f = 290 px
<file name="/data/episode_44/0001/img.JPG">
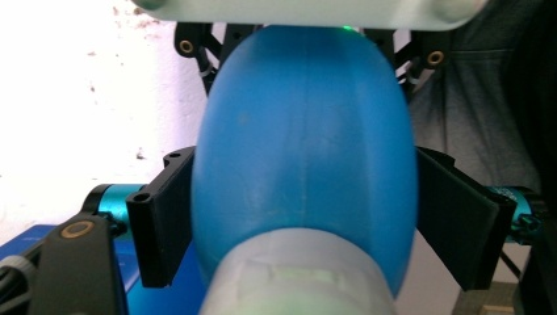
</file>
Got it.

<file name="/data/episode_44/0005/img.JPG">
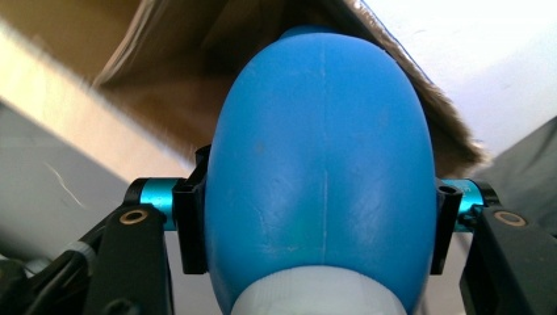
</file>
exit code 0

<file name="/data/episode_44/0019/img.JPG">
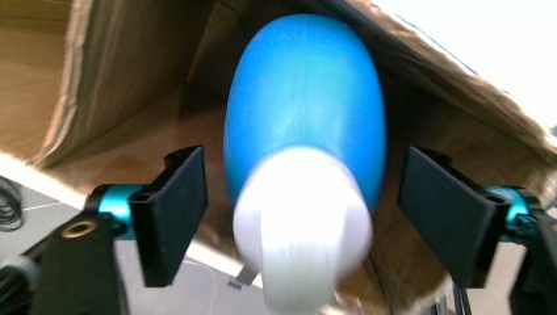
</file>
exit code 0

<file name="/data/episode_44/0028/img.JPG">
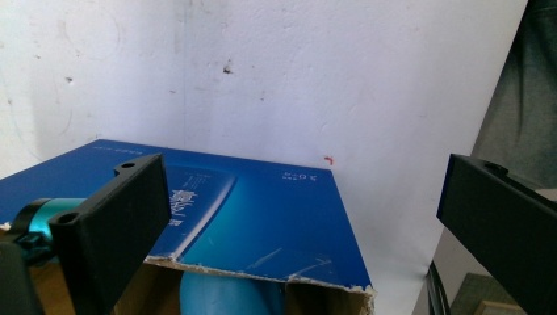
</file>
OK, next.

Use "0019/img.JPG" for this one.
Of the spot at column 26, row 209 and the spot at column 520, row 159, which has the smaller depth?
spot at column 520, row 159
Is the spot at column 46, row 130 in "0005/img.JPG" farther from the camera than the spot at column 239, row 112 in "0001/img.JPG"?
yep
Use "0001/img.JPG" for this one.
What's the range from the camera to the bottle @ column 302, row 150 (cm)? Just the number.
6.0
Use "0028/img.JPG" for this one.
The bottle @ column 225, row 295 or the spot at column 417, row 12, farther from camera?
spot at column 417, row 12
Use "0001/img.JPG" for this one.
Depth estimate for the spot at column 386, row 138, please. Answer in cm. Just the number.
6.3
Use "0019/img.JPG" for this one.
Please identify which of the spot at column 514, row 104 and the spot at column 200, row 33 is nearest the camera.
spot at column 514, row 104
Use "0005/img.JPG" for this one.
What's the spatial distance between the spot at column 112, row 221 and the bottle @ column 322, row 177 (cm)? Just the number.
5.3
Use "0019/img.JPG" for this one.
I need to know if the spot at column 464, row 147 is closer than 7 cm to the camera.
nope
